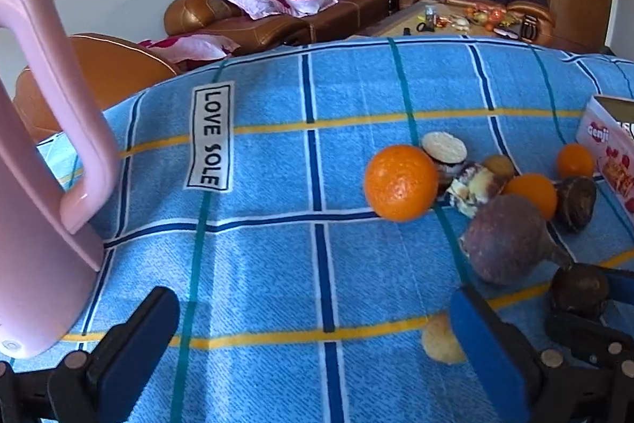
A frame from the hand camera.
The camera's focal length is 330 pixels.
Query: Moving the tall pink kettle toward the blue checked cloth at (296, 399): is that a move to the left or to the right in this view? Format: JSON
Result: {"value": "right"}
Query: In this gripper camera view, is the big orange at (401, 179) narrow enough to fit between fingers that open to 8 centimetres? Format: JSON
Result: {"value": true}
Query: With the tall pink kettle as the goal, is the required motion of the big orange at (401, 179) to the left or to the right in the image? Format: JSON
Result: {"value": "left"}
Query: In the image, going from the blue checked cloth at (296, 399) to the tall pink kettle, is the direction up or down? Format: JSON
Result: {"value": "up"}
